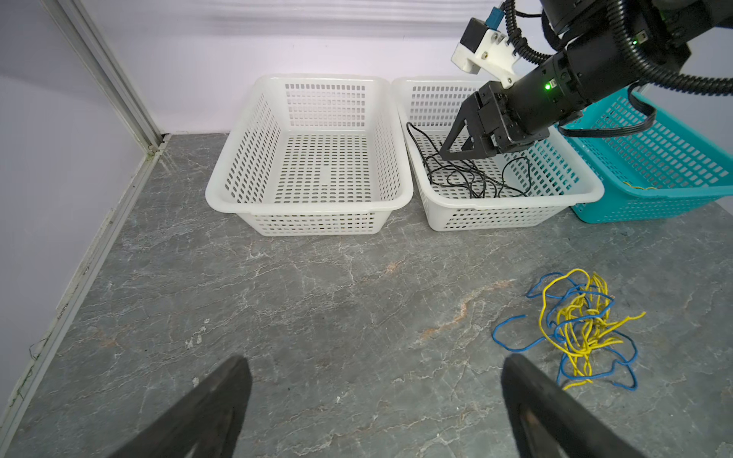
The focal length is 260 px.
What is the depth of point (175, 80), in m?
0.52
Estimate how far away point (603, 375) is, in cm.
31.4
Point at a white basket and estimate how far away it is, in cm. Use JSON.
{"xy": [311, 172], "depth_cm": 49.8}
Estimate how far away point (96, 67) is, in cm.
45.7
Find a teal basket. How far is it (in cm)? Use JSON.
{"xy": [668, 159], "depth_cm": 50.1}
